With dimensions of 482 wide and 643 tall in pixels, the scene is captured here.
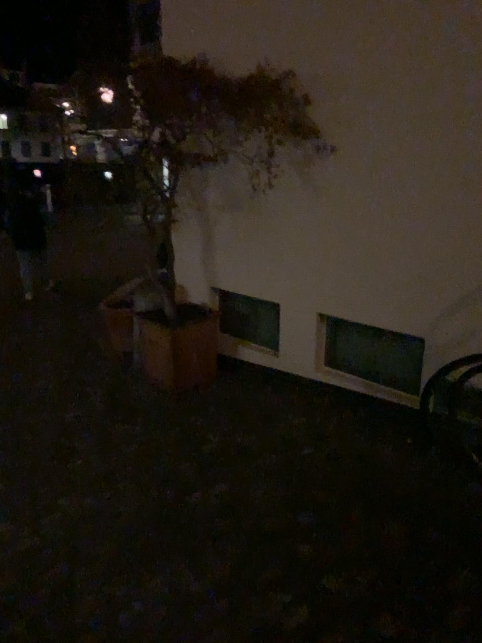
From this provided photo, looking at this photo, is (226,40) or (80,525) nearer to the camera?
(80,525)

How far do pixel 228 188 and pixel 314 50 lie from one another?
1183mm

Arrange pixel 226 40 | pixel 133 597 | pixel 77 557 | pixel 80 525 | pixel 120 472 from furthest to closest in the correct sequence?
pixel 226 40
pixel 120 472
pixel 80 525
pixel 77 557
pixel 133 597

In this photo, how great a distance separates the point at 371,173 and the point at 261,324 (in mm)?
1467

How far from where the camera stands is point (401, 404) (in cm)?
335

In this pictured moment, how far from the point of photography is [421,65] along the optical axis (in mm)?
2723

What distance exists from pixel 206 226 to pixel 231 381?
1270mm

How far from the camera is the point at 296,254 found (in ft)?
11.8

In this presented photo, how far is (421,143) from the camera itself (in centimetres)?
281

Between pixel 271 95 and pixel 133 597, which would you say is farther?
pixel 271 95

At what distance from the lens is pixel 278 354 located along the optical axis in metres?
3.97

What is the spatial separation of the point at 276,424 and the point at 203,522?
1092 millimetres

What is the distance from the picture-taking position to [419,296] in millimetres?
3002

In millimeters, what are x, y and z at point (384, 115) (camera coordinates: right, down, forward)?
(808, -1115, 2936)

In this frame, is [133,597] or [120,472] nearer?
[133,597]

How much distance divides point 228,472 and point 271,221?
179 cm

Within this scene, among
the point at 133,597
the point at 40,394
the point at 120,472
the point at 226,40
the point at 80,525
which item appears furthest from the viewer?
the point at 40,394

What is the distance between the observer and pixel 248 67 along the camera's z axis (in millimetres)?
3576

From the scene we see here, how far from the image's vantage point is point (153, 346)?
3955 millimetres

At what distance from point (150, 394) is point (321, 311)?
1.46 meters

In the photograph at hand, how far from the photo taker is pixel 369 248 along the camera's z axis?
319cm

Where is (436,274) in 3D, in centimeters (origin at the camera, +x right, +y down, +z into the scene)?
(109, -22, 289)

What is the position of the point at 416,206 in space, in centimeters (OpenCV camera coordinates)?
(98, -60, 290)
